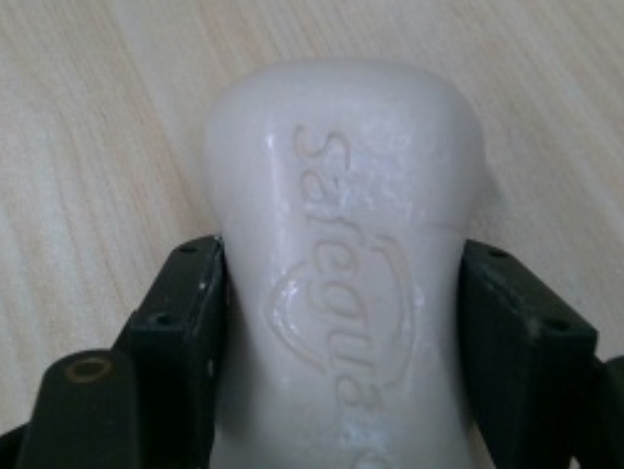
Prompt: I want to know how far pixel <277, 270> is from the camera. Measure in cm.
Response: 7.3 cm.

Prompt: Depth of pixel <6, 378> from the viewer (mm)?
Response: 108 mm.

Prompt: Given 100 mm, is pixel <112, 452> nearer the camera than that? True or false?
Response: True.

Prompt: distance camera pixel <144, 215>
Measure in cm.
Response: 11.7 cm.

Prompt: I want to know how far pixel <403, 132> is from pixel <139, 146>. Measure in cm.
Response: 6.8 cm.

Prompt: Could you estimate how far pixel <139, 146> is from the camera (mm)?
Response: 121 mm.

